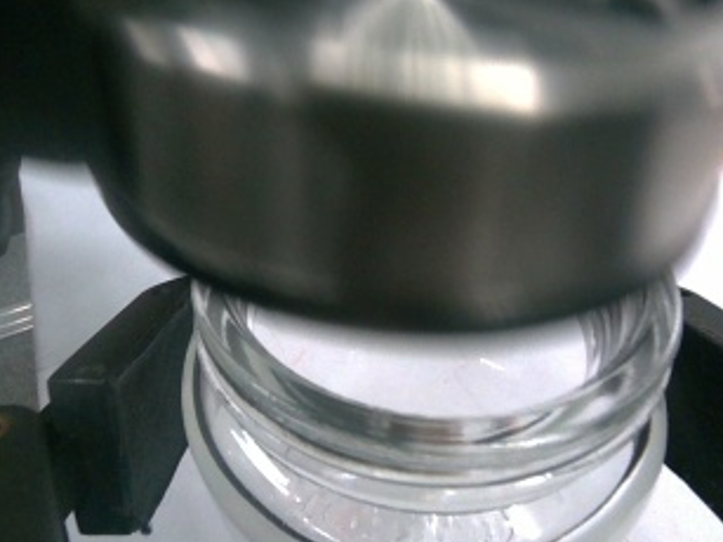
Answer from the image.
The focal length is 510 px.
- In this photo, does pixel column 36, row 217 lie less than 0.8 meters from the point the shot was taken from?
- Yep.
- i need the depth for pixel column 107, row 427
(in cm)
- 6.3 centimeters.
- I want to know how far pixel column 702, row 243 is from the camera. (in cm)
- 33.8 centimeters.
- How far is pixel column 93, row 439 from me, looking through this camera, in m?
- 0.064 meters.
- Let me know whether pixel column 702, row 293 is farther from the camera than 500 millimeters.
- Nope.
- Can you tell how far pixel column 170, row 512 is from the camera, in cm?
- 21.3 centimeters.
